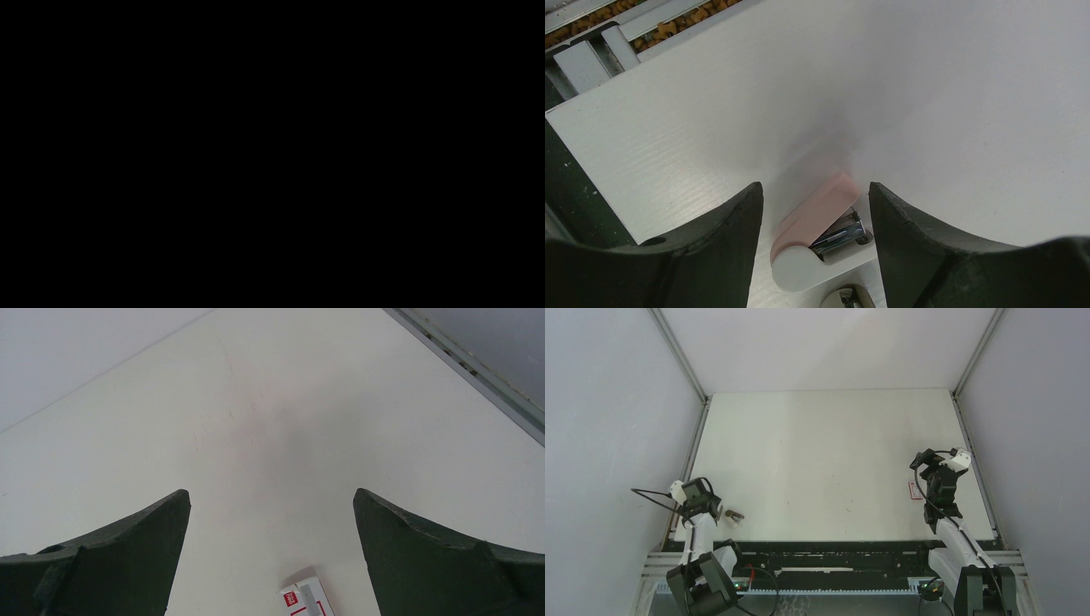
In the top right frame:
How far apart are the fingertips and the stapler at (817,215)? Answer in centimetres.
1.5 centimetres
